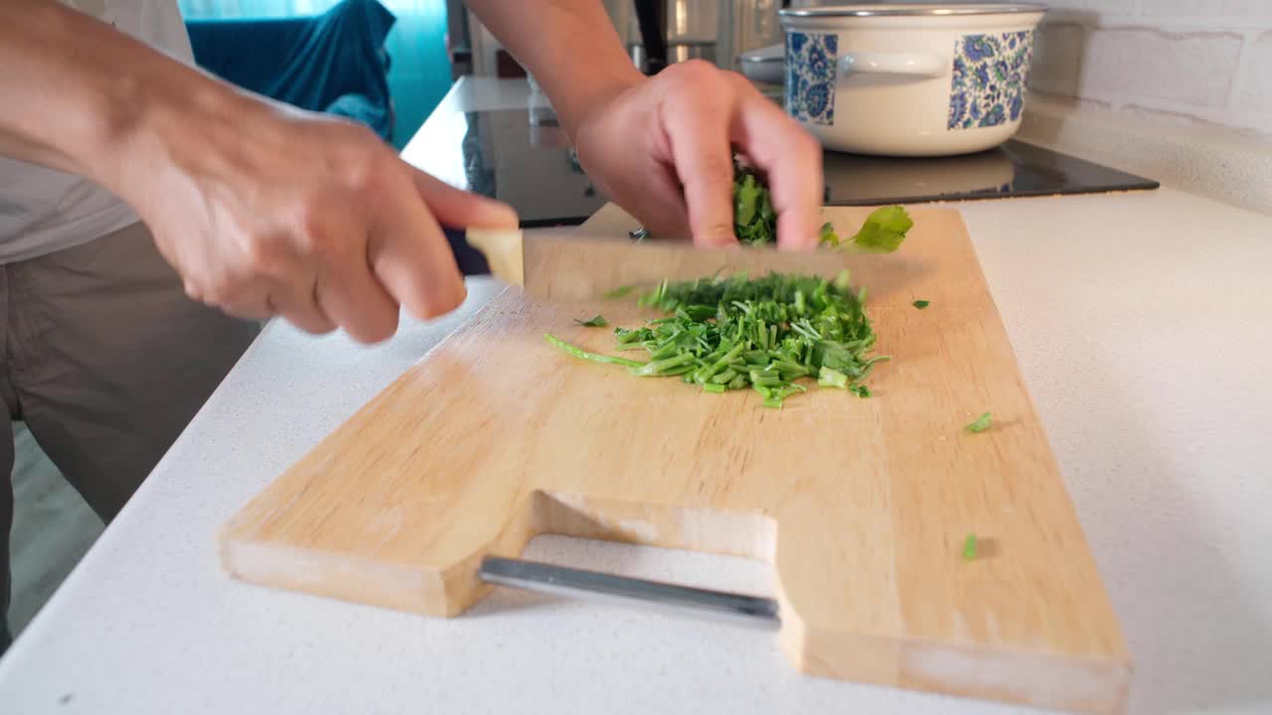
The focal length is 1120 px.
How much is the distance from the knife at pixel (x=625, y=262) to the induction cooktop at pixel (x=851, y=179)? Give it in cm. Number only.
30.3
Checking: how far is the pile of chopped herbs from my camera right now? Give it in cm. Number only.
42.7
